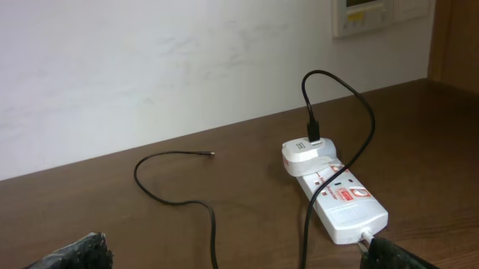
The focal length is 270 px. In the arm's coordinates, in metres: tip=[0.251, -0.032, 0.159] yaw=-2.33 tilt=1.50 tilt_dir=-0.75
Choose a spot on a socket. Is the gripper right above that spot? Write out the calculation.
Socket: at (341, 200)
Going straight down, the gripper lands: below the image
Offset right in the image ~ 0.091 m
Offset up in the image ~ 0.180 m
Image right, in the arm's axes = (cos(yaw), sin(yaw)) = (cos(-2.33), sin(-2.33)) = (-0.688, -0.725)
Image up, in the arm's axes = (-sin(yaw), cos(yaw)) = (0.725, -0.688)
Move = offset right * image right + offset up * image up = 0.091 * (-0.688, -0.725) + 0.180 * (0.725, -0.688) = (0.068, -0.190) m
Goal = tip + move = (0.251, -0.032) + (0.068, -0.190) = (0.319, -0.222) m
Length of the move = sqrt(0.068**2 + (-0.190)**2) = 0.202 m
Lined up (within 0.02 m)? 0.202 >= 0.02, so no
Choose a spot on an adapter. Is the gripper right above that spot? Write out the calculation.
Adapter: at (307, 154)
Going straight down, the gripper lands: below the image
Offset right in the image ~ 0.068 m
Offset up in the image ~ 0.245 m
Image right, in the arm's axes = (cos(yaw), sin(yaw)) = (cos(-2.33), sin(-2.33)) = (-0.688, -0.725)
Image up, in the arm's axes = (-sin(yaw), cos(yaw)) = (0.725, -0.688)
Move = offset right * image right + offset up * image up = 0.068 * (-0.688, -0.725) + 0.245 * (0.725, -0.688) = (0.131, -0.218) m
Goal = tip + move = (0.251, -0.032) + (0.131, -0.218) = (0.382, -0.250) m
Length of the move = sqrt(0.131**2 + (-0.218)**2) = 0.254 m
Lined up (within 0.02 m)? 0.254 >= 0.02, so no
